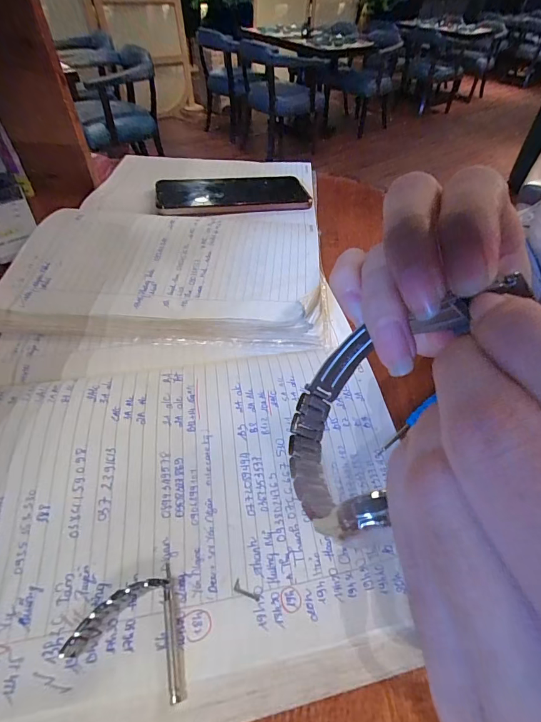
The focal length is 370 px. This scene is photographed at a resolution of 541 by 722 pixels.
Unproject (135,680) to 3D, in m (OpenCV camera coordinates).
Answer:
(-0.053, 0.126, 0.154)

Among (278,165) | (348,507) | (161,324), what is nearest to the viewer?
(348,507)

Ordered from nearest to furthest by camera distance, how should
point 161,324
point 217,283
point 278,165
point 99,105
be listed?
point 161,324
point 217,283
point 278,165
point 99,105

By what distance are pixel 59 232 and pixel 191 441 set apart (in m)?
0.242

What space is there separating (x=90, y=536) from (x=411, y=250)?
18.7 centimetres

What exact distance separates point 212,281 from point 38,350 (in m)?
0.131

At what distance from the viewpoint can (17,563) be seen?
175 mm

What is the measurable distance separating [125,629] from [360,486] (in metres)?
0.125

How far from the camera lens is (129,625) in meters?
0.165

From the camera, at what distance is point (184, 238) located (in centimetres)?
33.1

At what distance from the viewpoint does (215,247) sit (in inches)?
12.87

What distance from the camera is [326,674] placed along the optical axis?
155mm

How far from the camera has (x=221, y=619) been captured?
16.7 centimetres

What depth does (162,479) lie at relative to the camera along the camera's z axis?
0.197m

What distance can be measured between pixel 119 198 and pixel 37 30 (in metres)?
0.142

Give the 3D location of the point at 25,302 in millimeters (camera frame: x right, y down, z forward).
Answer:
(-181, -44, 281)

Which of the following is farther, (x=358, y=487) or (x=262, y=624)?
(x=358, y=487)

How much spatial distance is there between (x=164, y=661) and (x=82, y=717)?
0.031m

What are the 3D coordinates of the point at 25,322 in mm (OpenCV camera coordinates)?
(-175, -29, 272)

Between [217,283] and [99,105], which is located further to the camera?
[99,105]

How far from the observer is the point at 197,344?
263 millimetres

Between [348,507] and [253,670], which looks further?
[348,507]

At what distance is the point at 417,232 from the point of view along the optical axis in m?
0.095
